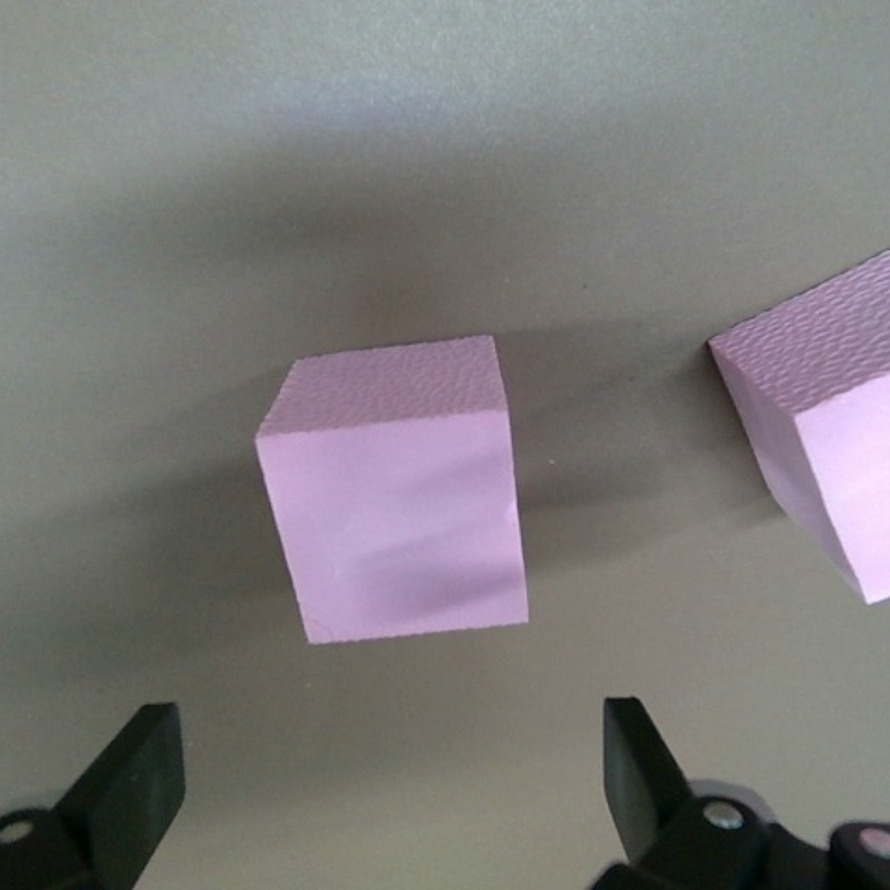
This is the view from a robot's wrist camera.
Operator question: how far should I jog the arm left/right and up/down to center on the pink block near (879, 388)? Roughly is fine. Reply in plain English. To aim the arm at the pink block near (879, 388), jog it 11 centimeters right and 7 centimeters up.
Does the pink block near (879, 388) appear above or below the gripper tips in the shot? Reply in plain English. In the shot, the pink block near (879, 388) is above the gripper tips.
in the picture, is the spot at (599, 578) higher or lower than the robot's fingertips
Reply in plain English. In the picture, the spot at (599, 578) appears higher than the robot's fingertips.
